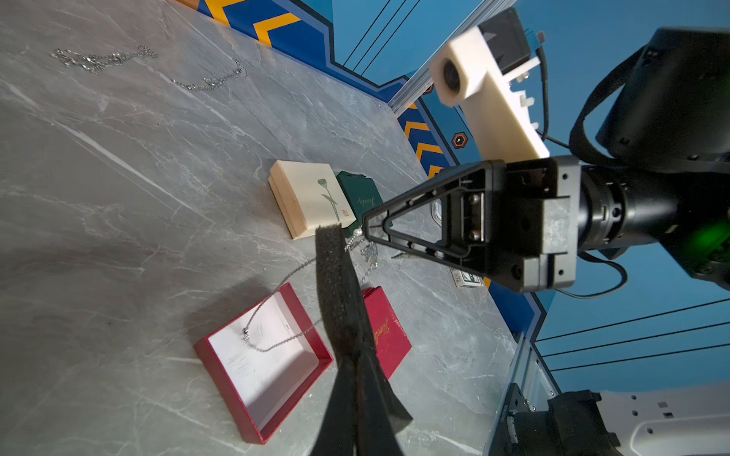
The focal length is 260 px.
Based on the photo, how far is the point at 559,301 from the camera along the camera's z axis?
2.093 feet

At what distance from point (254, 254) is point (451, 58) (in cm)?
23.5

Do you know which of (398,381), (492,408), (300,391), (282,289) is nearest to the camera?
(300,391)

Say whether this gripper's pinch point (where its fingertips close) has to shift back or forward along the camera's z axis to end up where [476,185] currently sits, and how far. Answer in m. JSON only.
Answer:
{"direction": "forward", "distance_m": 0.056}

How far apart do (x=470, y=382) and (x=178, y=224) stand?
1.553 feet

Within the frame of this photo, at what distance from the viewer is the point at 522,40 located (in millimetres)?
149

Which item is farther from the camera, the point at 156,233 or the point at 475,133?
the point at 156,233

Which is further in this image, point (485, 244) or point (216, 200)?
point (216, 200)

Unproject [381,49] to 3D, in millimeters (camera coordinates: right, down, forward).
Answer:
(61, -413, 648)

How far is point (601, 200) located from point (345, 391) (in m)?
0.183

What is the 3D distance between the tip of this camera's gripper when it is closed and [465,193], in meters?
0.112

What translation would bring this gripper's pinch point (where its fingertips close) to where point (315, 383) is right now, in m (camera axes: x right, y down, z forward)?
(-0.041, 0.098, 0.158)

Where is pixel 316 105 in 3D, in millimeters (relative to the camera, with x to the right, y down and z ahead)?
(-78, -212, 492)

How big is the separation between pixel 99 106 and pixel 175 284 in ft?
0.556

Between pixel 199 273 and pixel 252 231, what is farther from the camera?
pixel 252 231

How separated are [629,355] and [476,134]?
723 millimetres

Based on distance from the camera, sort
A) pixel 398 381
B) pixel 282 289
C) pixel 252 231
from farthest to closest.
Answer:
pixel 398 381
pixel 252 231
pixel 282 289

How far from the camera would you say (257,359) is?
0.741 ft

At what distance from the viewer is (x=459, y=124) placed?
2.454 feet

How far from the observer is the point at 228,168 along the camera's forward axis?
0.294 metres

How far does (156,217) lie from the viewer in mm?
221

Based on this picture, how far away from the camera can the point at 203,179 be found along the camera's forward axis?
0.267 metres

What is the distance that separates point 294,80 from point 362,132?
17.4 cm

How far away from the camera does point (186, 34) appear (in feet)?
1.123

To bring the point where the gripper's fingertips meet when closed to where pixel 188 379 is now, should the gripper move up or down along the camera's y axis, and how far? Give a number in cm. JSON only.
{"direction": "down", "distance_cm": 5.7}

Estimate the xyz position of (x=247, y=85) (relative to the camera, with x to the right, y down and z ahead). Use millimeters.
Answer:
(-164, -194, 383)

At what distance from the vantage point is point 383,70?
71.4cm
